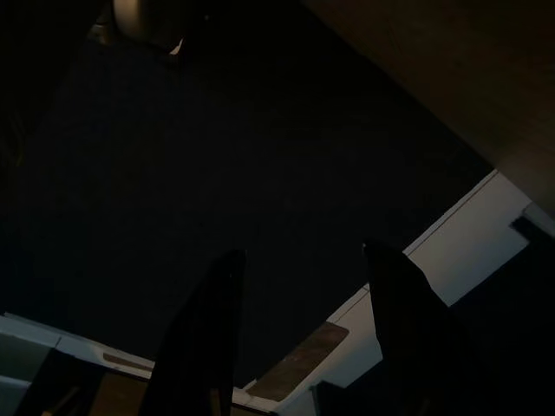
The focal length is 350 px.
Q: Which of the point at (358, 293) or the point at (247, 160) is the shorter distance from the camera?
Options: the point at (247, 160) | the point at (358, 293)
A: the point at (247, 160)
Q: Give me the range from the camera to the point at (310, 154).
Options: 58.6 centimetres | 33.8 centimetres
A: 58.6 centimetres
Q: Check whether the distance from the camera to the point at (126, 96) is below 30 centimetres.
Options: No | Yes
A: No
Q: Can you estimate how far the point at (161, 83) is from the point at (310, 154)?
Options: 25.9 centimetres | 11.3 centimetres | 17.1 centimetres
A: 25.9 centimetres
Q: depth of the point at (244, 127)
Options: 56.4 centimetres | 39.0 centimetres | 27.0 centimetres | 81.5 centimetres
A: 56.4 centimetres
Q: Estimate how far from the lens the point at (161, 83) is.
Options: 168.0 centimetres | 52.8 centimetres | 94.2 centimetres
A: 52.8 centimetres
